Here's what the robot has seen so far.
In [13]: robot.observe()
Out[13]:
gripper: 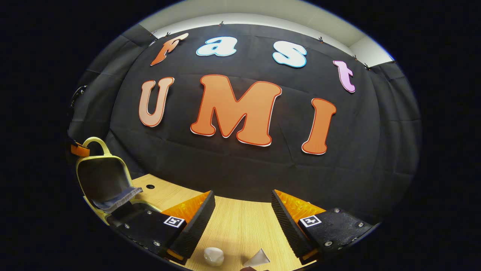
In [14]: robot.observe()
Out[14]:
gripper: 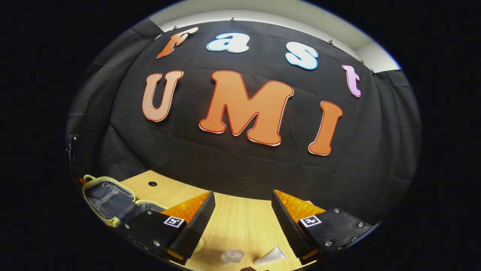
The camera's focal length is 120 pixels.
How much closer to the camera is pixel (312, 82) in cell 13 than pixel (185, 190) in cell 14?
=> 75 millimetres.
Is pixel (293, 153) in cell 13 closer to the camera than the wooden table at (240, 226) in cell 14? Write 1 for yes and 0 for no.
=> 0
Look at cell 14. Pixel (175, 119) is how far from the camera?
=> Roughly 509 millimetres.
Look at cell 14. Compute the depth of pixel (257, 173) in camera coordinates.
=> Roughly 545 millimetres.
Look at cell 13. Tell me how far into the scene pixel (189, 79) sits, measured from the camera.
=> Roughly 496 millimetres.
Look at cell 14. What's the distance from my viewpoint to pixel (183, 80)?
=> Roughly 484 millimetres.
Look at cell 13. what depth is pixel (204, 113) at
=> Roughly 501 millimetres.
